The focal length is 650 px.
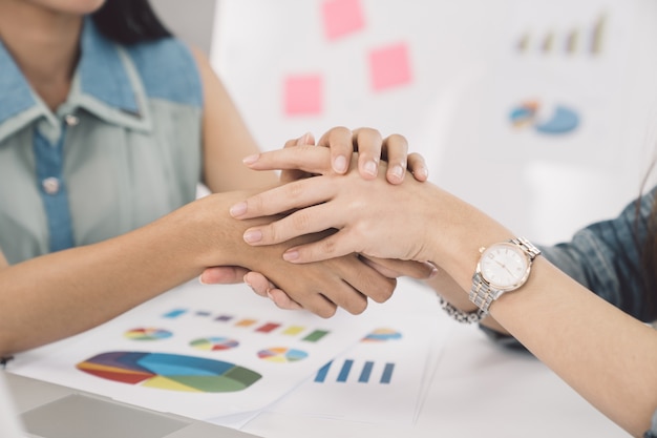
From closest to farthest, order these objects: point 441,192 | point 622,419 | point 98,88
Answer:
point 622,419
point 441,192
point 98,88

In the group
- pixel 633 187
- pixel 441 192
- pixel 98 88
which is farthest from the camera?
pixel 633 187

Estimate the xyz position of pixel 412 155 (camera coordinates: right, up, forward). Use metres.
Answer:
(0.11, 0.09, 0.87)

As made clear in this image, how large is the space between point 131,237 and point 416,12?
1.53m

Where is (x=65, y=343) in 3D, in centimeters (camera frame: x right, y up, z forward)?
(-36, -17, 89)

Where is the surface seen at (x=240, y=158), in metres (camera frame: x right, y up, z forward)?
(-0.19, 0.13, 1.37)

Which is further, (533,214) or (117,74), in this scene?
(533,214)

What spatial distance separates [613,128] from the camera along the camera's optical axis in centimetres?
191

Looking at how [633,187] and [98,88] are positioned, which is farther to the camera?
[633,187]

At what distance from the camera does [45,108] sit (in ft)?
3.74

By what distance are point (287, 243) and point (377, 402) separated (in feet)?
0.88

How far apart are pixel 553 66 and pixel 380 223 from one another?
4.67 ft

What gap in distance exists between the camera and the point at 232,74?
230cm

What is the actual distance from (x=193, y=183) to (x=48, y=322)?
623mm

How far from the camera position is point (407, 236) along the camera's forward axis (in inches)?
31.1

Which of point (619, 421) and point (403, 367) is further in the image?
point (403, 367)

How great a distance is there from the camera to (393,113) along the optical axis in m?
2.16

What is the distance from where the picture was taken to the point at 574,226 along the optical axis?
6.23 ft

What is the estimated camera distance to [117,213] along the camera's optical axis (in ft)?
4.12

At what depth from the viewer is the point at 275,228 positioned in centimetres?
84

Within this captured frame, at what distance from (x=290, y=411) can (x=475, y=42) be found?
1.63 m

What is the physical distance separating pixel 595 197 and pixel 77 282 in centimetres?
153

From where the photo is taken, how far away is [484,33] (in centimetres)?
204
